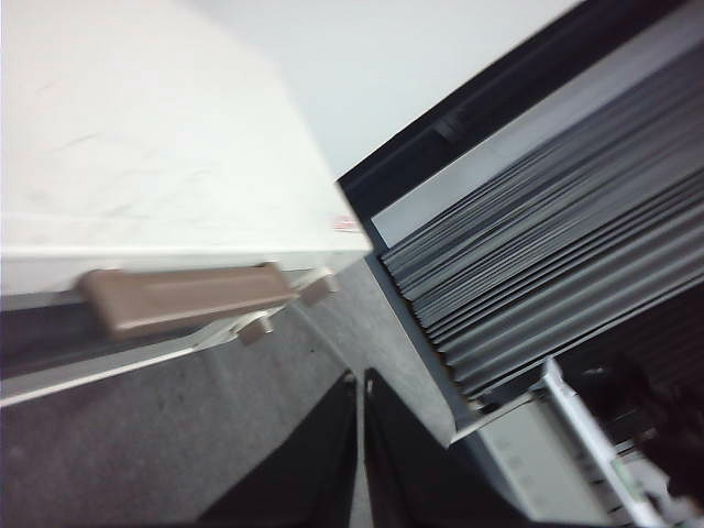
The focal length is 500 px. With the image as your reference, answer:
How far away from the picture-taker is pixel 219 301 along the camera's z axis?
0.241m

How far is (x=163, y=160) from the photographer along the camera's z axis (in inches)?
9.48

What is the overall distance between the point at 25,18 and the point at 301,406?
47.9cm

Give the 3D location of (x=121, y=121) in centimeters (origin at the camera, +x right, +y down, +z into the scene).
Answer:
(-10.9, -6.5, 22.9)

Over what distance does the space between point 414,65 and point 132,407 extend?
106.2cm

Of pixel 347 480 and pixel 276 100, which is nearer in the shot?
pixel 347 480

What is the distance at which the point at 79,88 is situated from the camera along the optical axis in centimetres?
21.6

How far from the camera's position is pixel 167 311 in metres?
0.209

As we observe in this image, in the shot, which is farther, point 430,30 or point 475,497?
point 430,30

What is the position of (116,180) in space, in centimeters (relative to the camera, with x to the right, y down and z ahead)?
(-10.0, -3.4, 20.5)

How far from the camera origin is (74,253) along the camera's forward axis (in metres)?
0.174

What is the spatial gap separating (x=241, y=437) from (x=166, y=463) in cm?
9.3

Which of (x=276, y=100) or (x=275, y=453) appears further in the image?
(x=276, y=100)

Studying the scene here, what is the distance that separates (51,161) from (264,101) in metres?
0.251

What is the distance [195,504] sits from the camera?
1.322 ft

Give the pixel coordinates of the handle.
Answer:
[186, 296]

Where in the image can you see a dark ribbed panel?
(550, 254)

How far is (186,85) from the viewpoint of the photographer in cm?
30.3

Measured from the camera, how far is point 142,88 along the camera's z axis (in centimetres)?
25.8
